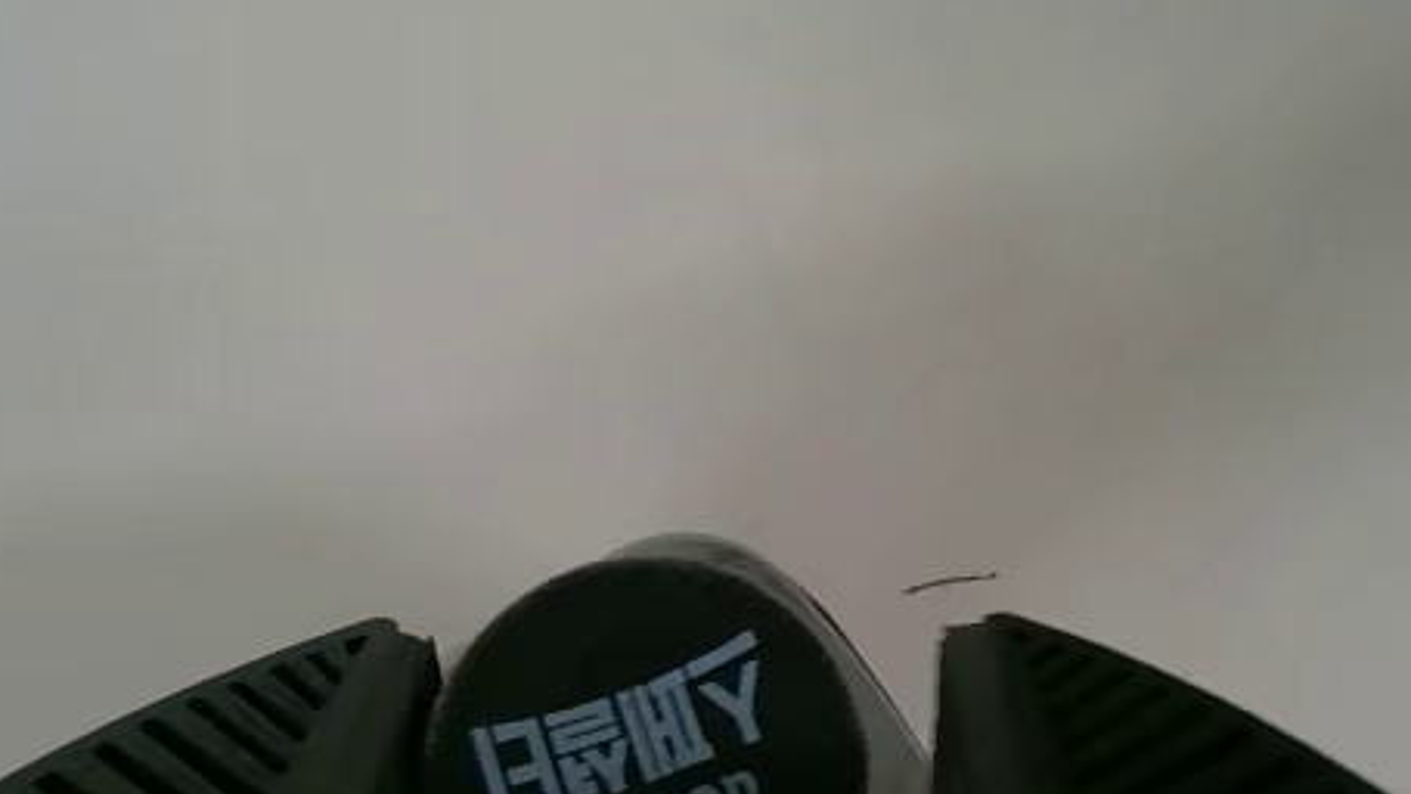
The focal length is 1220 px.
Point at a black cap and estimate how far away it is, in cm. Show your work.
Position in the image: (652, 761)
Endpoints: (435, 773), (866, 773)
Size in pixels = 866 - 435 = 431 px
Real size ~ 3.8 cm
Depth = focal length * real size / size in pixels = 1220 * 3.8 / 431 = 10.8 cm
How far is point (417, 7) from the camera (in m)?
0.33
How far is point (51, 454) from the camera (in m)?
0.28
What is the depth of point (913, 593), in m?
0.28
